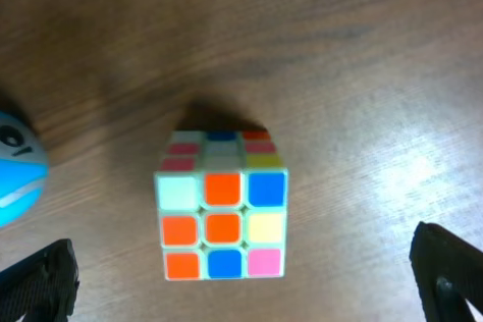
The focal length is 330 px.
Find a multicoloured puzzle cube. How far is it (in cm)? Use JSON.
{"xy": [222, 174], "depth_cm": 13.7}
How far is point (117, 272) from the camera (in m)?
0.220
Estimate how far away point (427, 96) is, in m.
0.187
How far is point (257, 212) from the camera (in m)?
0.143
